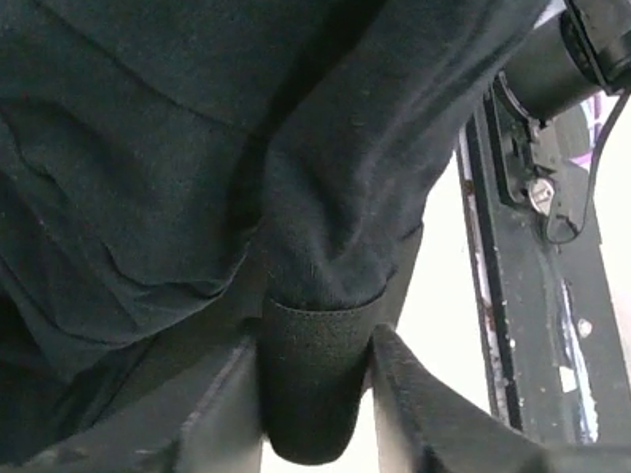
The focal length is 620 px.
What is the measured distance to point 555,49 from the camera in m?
0.421

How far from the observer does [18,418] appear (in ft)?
0.693

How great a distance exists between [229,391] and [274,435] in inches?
0.91

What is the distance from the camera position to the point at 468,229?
0.397 metres

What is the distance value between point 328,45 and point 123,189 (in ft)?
0.167

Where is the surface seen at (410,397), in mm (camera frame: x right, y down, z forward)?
(14, 24, 91)

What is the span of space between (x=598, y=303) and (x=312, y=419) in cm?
38.6

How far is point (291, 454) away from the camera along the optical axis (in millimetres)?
128

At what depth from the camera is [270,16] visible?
10.2 centimetres

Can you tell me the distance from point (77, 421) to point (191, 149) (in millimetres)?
144

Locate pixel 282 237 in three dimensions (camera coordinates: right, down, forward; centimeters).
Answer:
(-0.6, 0.0, 10.7)

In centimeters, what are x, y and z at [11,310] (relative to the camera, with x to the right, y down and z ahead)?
(-10.0, 2.4, 20.7)

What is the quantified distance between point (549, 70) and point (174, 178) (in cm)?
37.5

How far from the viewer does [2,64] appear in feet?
0.402

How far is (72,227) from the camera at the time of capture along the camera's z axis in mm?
137

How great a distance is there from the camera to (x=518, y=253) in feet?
1.372

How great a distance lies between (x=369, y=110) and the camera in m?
0.094

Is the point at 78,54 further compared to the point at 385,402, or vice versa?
the point at 78,54

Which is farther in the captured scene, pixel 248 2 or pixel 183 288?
pixel 183 288

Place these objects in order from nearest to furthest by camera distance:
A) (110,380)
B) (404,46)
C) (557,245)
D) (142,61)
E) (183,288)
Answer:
(404,46)
(142,61)
(183,288)
(110,380)
(557,245)

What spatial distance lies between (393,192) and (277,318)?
0.031m

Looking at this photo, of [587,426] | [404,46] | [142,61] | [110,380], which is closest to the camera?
[404,46]

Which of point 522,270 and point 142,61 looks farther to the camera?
point 522,270
